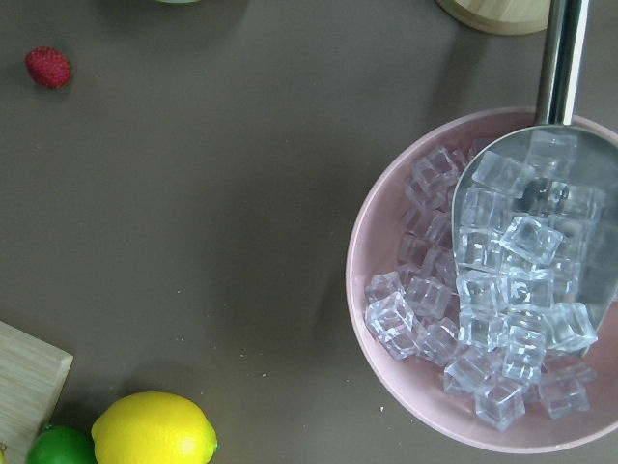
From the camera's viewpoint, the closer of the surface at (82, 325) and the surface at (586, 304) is the surface at (586, 304).
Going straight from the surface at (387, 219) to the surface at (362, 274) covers 4.5 cm.
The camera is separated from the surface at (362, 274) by 30.3 cm.
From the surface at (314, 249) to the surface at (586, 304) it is 19.0 cm.
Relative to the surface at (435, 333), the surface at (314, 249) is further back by 6.4 cm.
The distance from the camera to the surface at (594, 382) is 28.4 cm.
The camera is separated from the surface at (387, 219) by 32.0 cm.
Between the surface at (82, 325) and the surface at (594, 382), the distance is 38.4 cm.
